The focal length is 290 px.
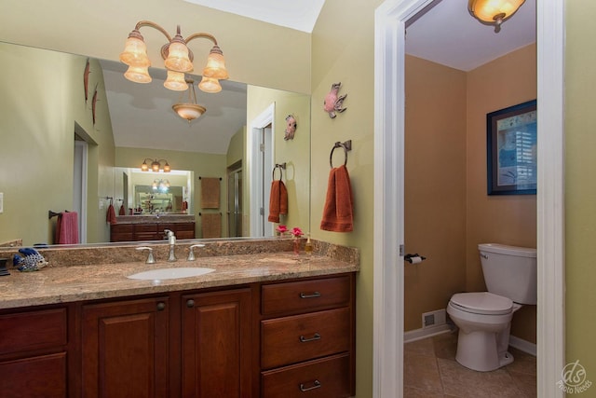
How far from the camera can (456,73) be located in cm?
270

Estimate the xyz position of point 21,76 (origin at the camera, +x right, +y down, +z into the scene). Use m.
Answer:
(-1.40, -0.62, 1.48)

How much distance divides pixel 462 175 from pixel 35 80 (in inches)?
125

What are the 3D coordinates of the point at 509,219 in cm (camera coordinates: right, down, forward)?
(174, 17, 239)

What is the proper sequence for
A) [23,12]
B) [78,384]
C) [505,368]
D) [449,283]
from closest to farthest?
[78,384]
[23,12]
[505,368]
[449,283]

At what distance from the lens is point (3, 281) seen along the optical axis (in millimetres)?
1237

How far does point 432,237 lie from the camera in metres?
2.56

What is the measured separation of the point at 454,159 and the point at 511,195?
0.54 meters

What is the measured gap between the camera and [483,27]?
82.7 inches

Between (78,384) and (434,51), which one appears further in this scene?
(434,51)

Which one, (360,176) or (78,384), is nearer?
(78,384)

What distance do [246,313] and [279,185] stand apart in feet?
3.61

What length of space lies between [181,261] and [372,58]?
1.59 metres

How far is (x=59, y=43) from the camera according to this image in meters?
1.55

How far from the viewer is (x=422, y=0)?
1.30 metres

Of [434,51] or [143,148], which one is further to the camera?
[434,51]

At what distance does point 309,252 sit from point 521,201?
1761 millimetres

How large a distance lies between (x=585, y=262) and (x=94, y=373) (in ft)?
5.60

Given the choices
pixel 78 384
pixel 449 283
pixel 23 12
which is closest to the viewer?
pixel 78 384

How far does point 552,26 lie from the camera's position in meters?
0.83

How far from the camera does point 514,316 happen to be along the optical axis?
2383 millimetres

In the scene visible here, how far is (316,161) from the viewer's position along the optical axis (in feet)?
6.69

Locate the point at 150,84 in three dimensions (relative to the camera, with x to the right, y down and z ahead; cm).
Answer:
(-92, -71, 180)
